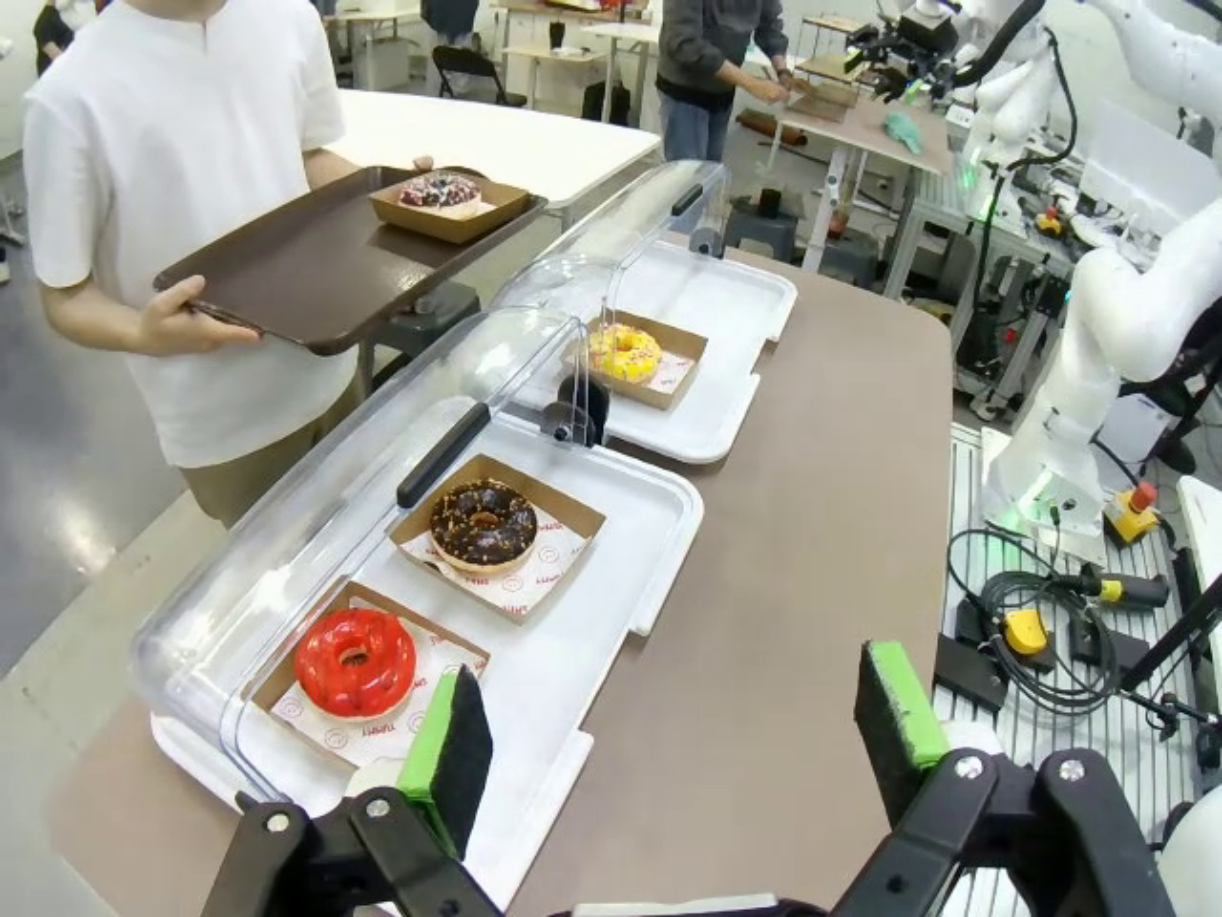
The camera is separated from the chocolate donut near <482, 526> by 58 centimetres.
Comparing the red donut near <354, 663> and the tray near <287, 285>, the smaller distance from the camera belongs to the red donut.
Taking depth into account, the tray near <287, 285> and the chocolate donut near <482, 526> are 28 centimetres apart.
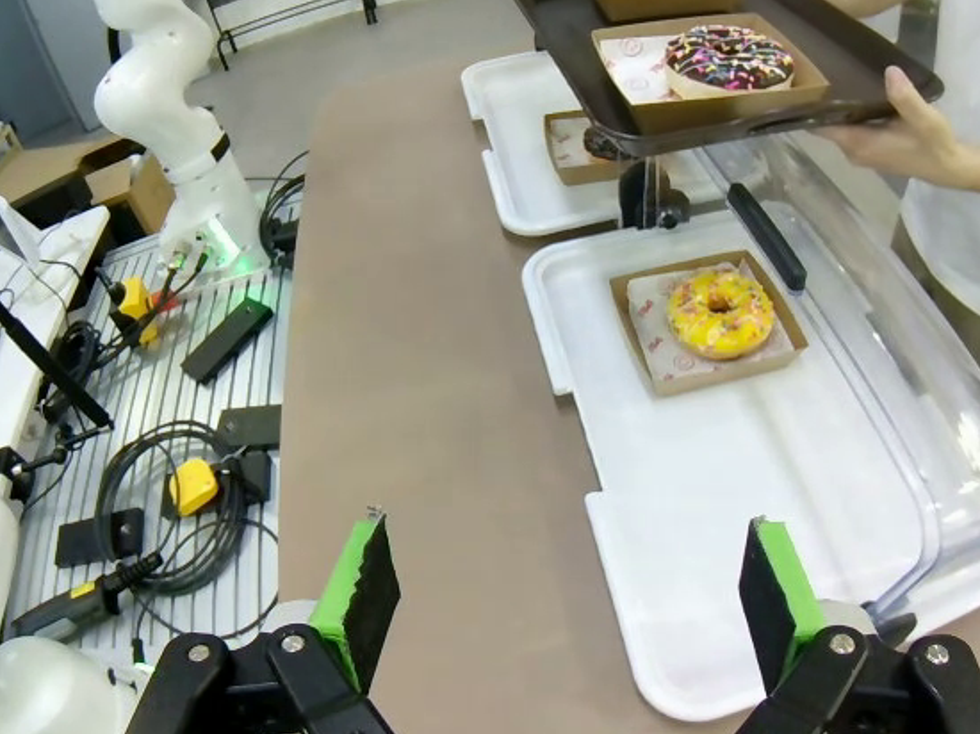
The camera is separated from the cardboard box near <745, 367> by 53 centimetres.
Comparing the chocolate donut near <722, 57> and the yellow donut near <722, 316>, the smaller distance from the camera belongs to the chocolate donut.
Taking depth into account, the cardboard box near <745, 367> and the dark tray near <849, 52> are 31 centimetres apart.
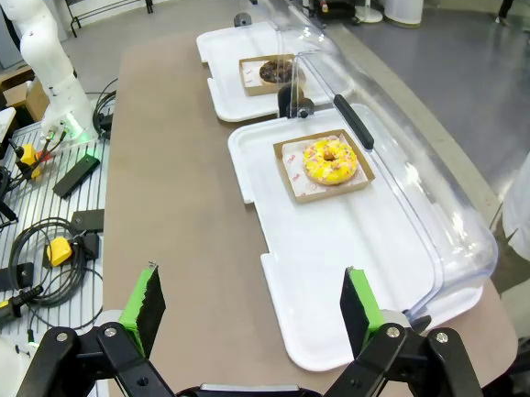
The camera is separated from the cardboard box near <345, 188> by 53 centimetres.
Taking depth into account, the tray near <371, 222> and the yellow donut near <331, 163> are 12 centimetres apart.
